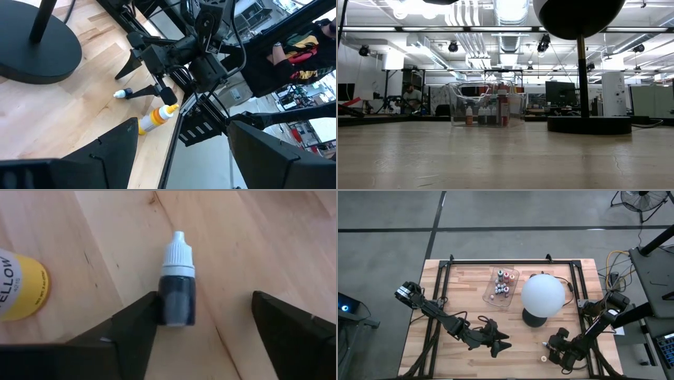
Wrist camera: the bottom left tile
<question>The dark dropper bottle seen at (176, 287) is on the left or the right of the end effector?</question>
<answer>Left.</answer>
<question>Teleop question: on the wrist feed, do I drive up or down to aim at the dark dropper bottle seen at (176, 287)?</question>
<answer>Up.</answer>
